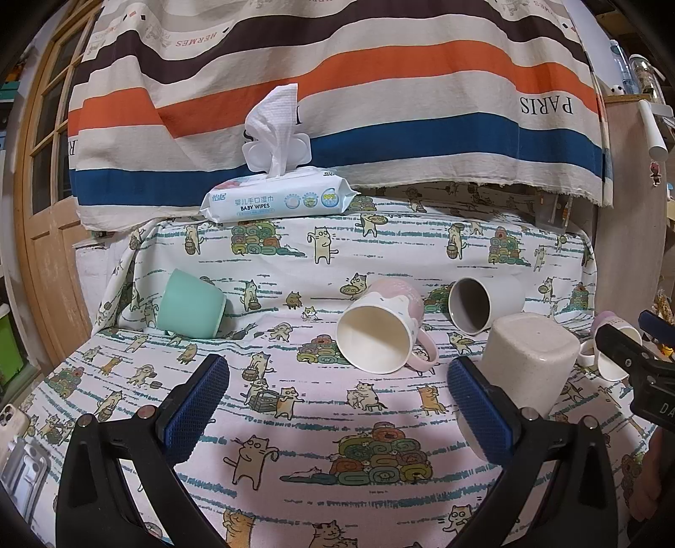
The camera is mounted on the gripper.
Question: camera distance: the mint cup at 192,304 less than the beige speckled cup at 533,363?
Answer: No

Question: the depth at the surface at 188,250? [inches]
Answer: About 13.7 inches from the camera.

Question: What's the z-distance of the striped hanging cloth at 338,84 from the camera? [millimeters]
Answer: It's about 323 millimeters away.

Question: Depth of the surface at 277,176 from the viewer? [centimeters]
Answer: Roughly 34.8 centimeters.

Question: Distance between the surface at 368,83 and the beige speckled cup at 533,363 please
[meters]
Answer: I get 0.417 meters.

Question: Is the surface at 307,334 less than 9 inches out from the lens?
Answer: No

